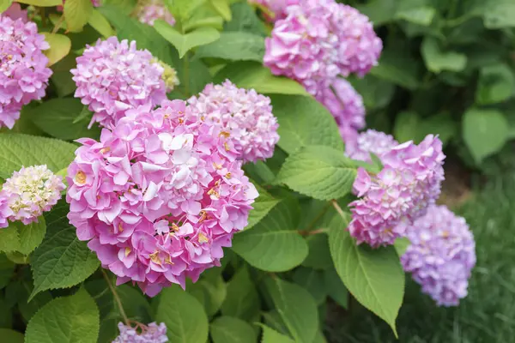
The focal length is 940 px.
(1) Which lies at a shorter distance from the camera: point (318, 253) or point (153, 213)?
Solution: point (153, 213)
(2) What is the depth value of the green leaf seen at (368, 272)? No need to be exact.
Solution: 903 millimeters
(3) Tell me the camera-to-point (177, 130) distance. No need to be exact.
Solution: 757 millimeters
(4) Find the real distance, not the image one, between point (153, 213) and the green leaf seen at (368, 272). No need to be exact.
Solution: 260 millimeters
